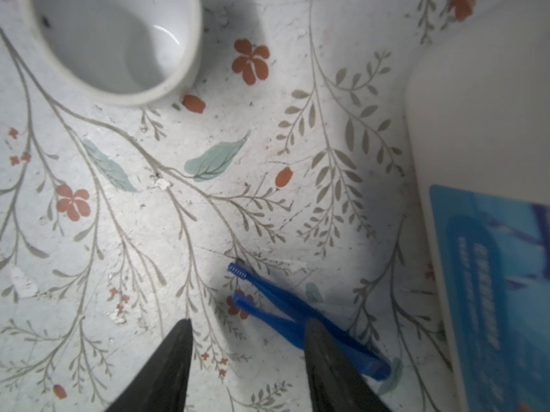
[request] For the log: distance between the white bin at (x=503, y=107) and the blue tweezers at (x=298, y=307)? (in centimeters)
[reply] 10.0
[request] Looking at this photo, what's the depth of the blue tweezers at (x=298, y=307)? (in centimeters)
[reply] 11.7
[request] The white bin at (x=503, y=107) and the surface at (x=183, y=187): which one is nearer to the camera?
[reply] white bin at (x=503, y=107)
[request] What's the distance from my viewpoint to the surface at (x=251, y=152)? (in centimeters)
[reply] 10.2
